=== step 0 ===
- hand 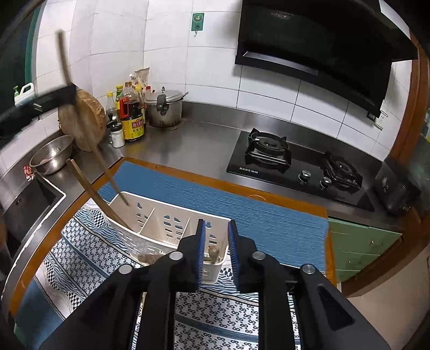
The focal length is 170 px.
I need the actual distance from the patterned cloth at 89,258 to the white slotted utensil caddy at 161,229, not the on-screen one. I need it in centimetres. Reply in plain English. That's roughly 21.0cm.
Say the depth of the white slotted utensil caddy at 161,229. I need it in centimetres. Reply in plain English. Estimated at 28.4cm.
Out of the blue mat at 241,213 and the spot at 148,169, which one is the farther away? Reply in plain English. The spot at 148,169 is the farther one.
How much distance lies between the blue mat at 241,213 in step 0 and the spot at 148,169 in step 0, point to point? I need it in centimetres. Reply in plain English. I get 32.1cm.
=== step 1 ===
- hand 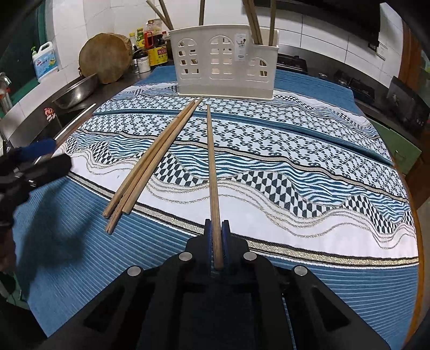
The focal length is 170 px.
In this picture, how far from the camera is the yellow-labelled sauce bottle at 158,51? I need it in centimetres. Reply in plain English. Roughly 59.6cm from the viewpoint.
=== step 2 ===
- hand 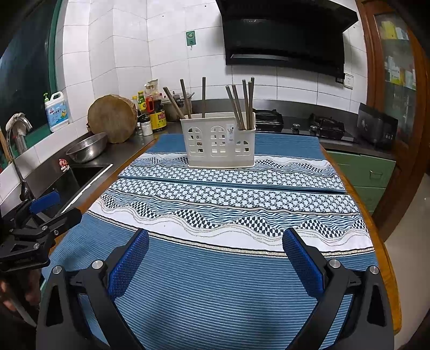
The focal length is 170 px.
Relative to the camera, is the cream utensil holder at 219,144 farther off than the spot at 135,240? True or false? true
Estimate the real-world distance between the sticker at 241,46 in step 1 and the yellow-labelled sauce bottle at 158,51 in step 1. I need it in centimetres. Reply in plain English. About 67.3cm apart.
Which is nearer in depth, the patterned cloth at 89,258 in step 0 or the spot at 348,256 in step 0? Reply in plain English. Should be the patterned cloth at 89,258 in step 0.
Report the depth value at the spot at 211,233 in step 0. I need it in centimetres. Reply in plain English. Looks like 25.7cm.
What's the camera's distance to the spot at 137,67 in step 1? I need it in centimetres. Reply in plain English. Maybe 63.4cm.
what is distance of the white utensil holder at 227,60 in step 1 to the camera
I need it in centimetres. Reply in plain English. Depth: 22.5cm.
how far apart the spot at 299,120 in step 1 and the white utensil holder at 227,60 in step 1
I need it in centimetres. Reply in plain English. Somewhere around 15.6cm.
